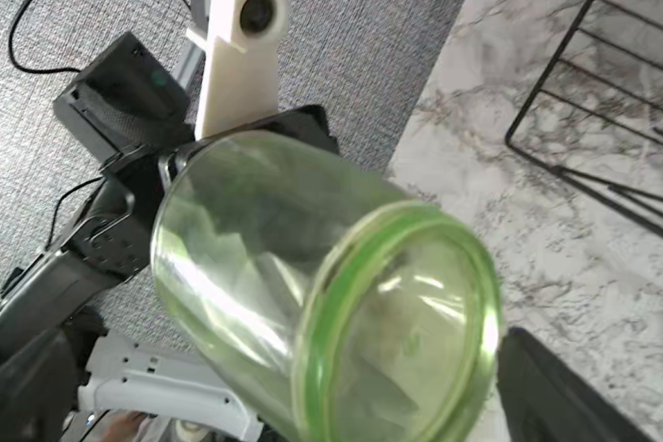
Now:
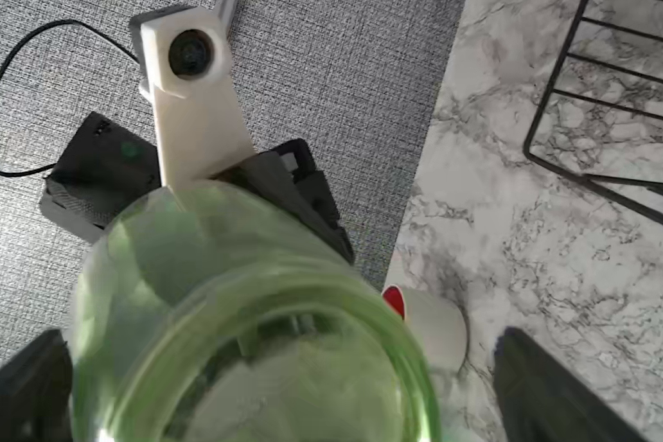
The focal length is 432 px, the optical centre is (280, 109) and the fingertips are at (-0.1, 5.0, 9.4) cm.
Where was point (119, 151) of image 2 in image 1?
[150, 77]
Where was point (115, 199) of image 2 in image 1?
[134, 123]
